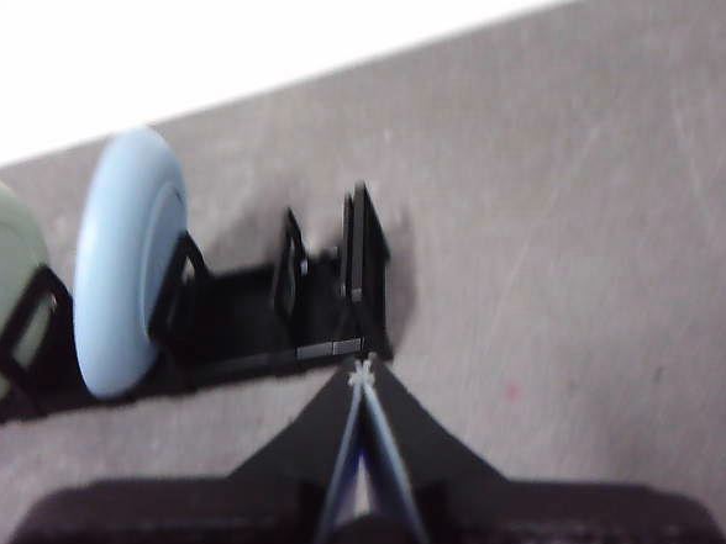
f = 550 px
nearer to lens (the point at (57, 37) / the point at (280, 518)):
The point at (280, 518).
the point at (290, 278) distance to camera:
45.3 centimeters.
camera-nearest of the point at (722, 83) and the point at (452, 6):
The point at (722, 83).
